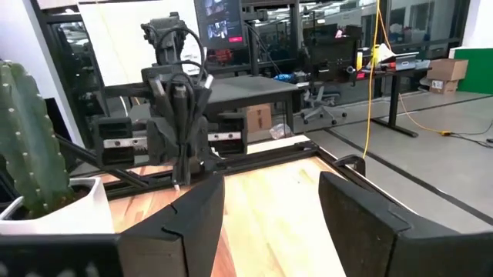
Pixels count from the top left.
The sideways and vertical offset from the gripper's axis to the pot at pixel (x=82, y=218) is 0.277 m to the left and 0.199 m down.
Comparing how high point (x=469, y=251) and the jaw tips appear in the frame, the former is lower.
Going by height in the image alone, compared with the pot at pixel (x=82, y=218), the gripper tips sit higher.
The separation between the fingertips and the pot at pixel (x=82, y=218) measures 0.408 m.
